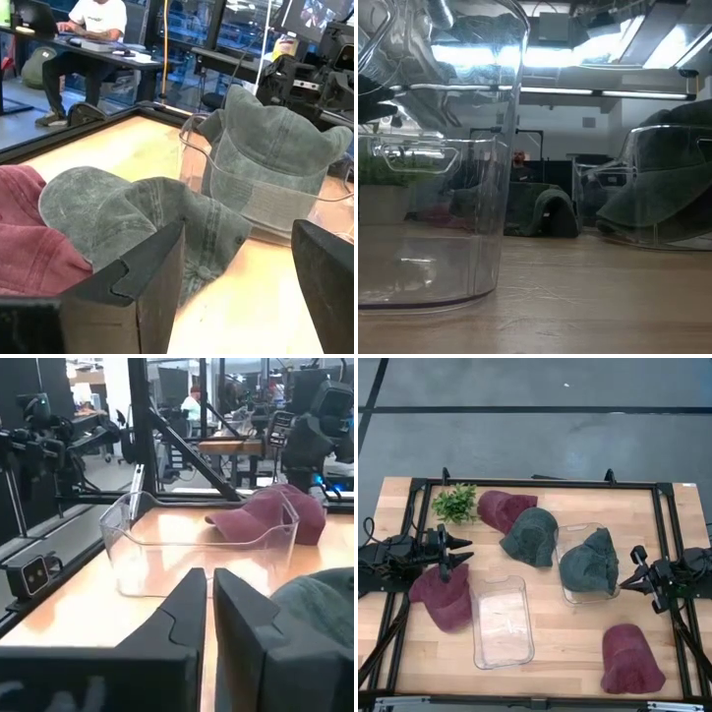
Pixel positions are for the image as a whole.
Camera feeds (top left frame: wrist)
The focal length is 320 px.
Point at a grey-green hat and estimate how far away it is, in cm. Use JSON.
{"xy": [143, 222], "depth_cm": 27.6}
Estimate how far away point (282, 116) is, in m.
0.406
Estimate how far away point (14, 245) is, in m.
0.246
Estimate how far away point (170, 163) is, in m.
0.583
